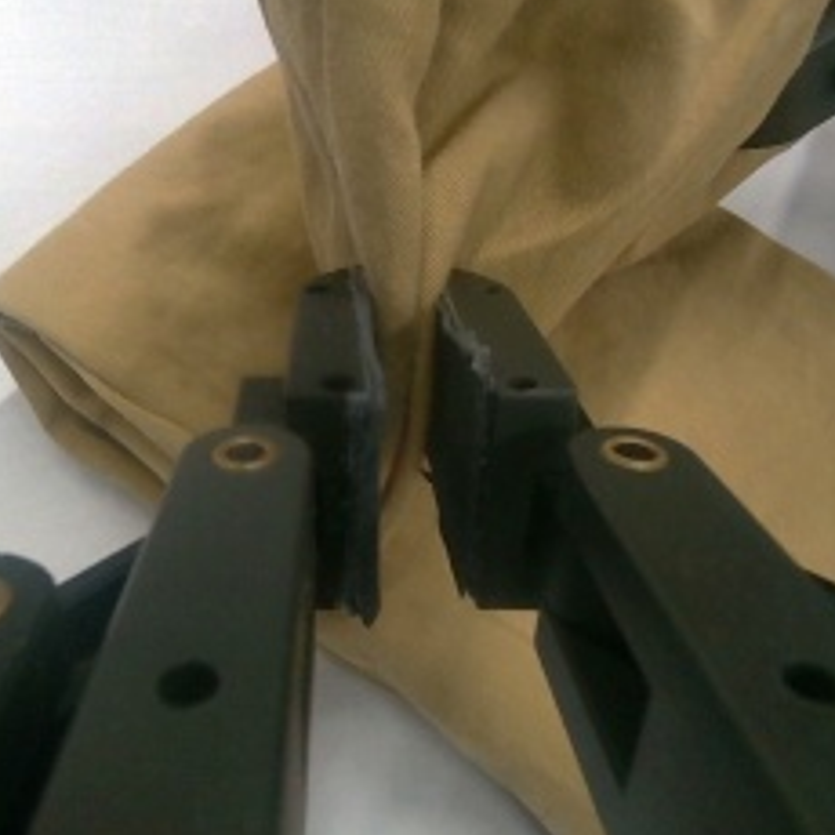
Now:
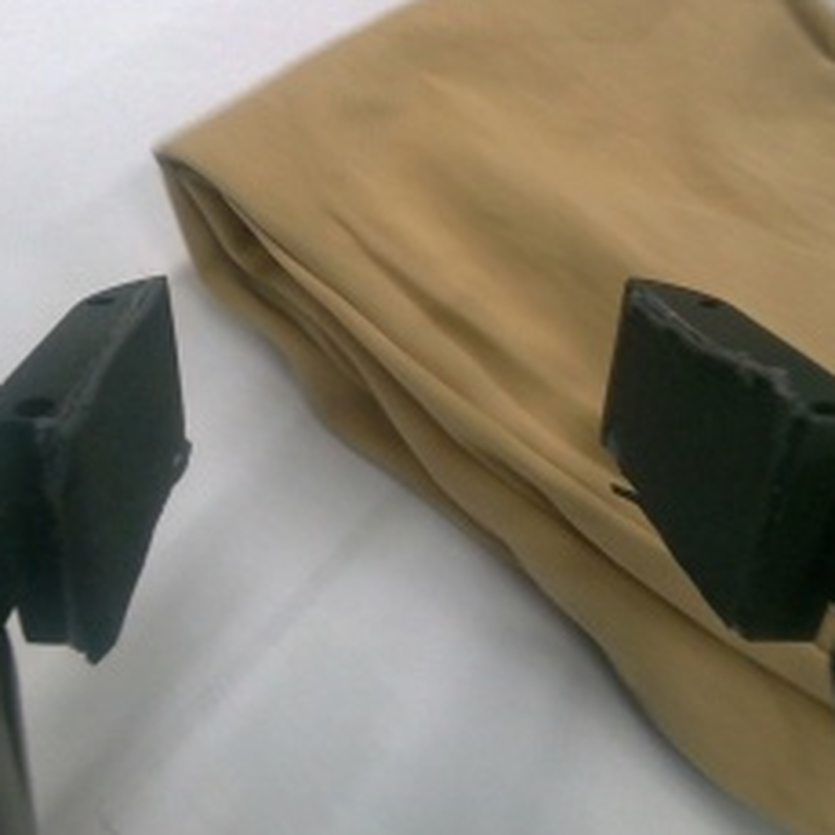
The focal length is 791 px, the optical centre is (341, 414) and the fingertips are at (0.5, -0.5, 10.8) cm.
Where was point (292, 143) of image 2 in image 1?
[108, 268]
